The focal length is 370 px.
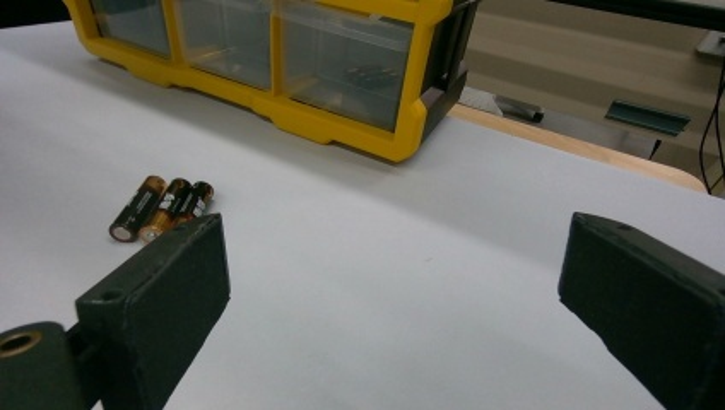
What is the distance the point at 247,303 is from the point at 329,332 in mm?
44

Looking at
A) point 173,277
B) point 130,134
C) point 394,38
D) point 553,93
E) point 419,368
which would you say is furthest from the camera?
point 553,93

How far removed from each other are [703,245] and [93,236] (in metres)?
0.400

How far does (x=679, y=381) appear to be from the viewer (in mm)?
68

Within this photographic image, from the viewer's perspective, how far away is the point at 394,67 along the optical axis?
266 mm

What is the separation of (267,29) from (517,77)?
1186mm

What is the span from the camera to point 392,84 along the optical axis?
27.4cm

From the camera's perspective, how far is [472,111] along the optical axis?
1.513ft

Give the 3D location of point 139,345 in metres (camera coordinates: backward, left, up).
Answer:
(-0.058, 0.035, -0.022)

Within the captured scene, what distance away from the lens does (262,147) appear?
303 mm

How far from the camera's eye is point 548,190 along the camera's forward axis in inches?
11.76

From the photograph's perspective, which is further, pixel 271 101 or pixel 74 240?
pixel 271 101

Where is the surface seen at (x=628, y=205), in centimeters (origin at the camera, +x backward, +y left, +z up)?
(-29.3, -21.3, 0.0)

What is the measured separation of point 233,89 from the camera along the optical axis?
339mm

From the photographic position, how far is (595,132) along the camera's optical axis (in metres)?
1.657

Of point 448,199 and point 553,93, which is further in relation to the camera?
point 553,93

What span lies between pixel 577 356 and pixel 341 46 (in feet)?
0.813

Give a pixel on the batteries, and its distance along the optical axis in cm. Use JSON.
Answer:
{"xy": [161, 207], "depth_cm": 21.6}
